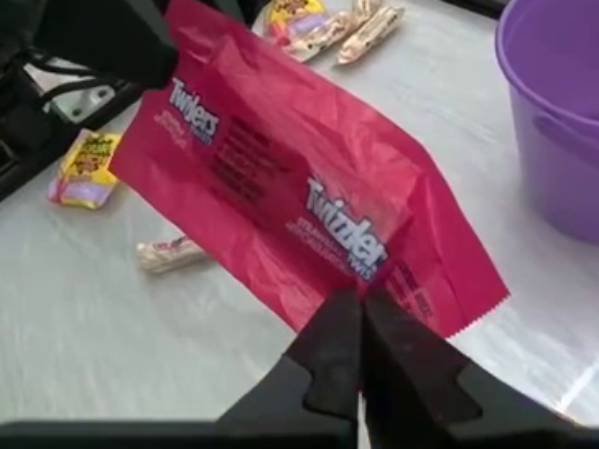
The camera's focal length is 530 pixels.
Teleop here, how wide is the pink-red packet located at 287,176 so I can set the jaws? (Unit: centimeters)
5.1 centimeters
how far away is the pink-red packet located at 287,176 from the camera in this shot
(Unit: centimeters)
12.0 centimeters
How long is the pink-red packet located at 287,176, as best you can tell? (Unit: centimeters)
8.9 centimeters
